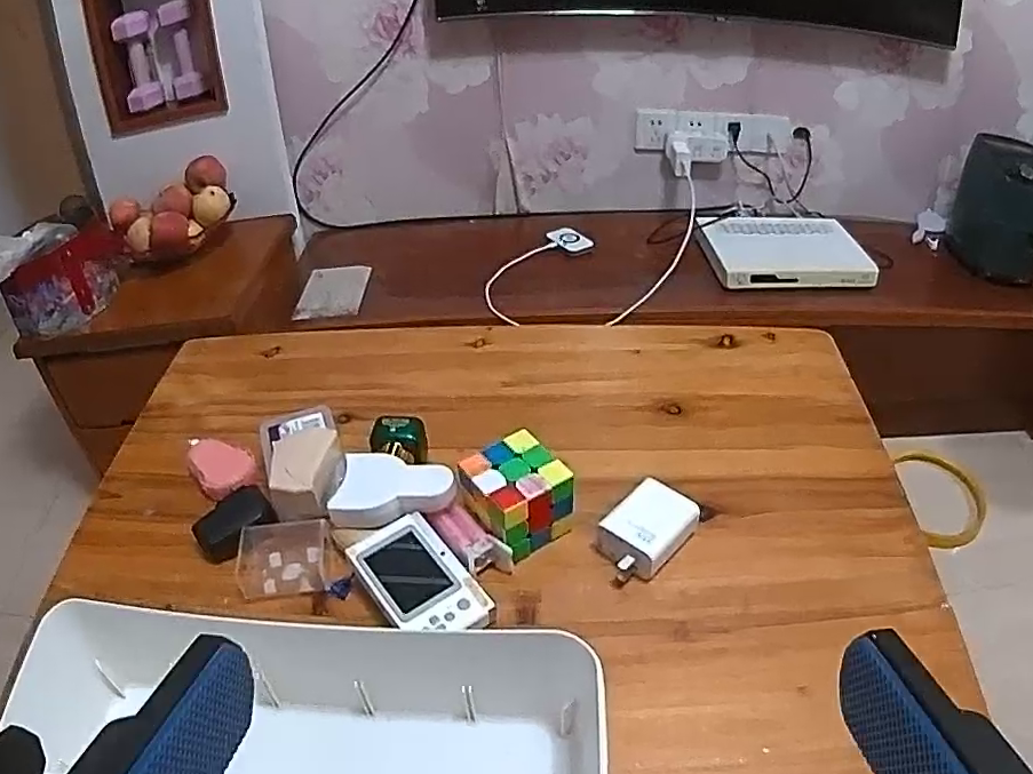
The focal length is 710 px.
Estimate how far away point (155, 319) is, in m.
1.03
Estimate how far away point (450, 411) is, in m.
0.57
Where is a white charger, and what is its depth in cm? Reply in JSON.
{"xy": [650, 528], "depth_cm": 44.1}
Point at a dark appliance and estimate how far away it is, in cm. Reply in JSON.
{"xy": [1010, 206], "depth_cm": 117.0}
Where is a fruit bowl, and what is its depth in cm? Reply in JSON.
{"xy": [169, 223], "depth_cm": 109.7}
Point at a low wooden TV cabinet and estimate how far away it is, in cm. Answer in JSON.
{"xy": [939, 303], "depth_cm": 121.5}
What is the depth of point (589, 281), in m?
1.26
